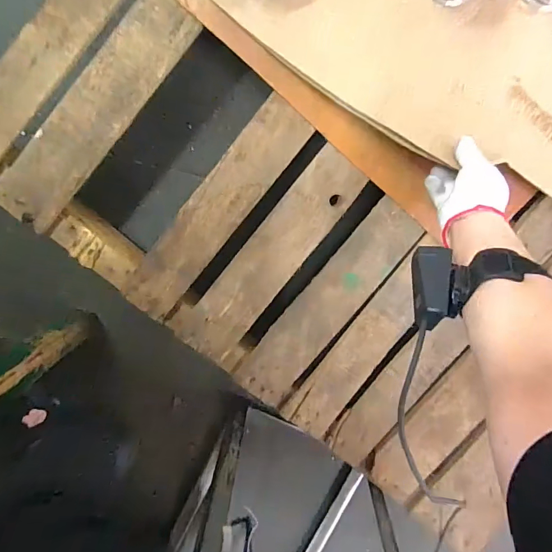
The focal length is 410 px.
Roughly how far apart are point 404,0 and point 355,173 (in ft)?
0.736

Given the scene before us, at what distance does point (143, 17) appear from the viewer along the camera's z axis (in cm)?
51.3

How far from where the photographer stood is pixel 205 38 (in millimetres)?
568

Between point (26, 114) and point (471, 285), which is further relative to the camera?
point (26, 114)

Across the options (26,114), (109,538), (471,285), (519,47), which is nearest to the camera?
(471,285)

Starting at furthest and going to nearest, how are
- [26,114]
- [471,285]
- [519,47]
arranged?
[26,114] > [519,47] > [471,285]

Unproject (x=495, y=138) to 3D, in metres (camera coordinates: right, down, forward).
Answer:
(0.279, -0.174, 0.492)

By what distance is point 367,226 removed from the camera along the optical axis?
1.861 ft

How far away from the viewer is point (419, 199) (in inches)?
21.35

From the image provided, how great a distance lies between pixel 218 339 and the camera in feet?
2.001

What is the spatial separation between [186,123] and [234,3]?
0.186 meters

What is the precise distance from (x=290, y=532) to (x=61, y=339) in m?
0.544

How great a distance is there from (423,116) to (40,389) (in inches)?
26.75

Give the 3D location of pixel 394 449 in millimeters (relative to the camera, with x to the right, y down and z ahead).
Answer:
(181, 260, 634)

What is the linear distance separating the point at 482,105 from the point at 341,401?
458 mm

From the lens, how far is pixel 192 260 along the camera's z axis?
0.584 metres

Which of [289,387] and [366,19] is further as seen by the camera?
[289,387]

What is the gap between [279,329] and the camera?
0.606 meters

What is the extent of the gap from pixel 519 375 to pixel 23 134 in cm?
62.2

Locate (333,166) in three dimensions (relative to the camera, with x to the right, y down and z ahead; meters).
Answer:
(0.079, -0.149, 0.544)

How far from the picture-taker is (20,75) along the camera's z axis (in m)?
0.533

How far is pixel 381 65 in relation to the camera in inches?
19.69
